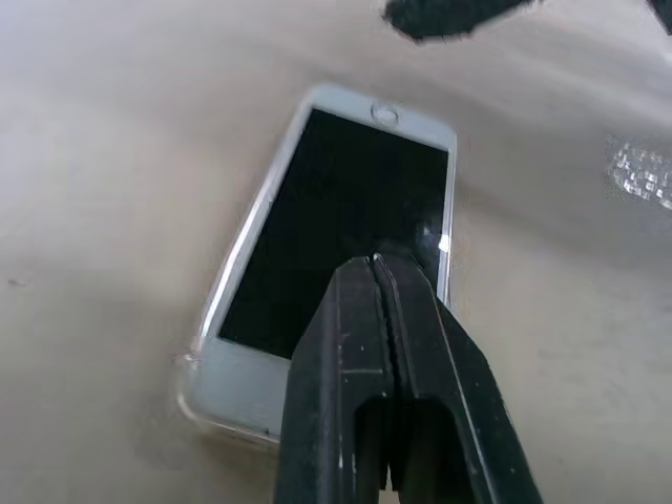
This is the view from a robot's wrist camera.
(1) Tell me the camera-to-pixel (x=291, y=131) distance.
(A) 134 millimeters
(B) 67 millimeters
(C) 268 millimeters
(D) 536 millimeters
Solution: (A)
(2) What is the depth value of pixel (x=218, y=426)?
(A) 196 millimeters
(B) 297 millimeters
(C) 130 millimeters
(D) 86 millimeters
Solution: (D)
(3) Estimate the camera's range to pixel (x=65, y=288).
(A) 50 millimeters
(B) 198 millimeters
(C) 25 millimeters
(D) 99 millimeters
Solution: (D)
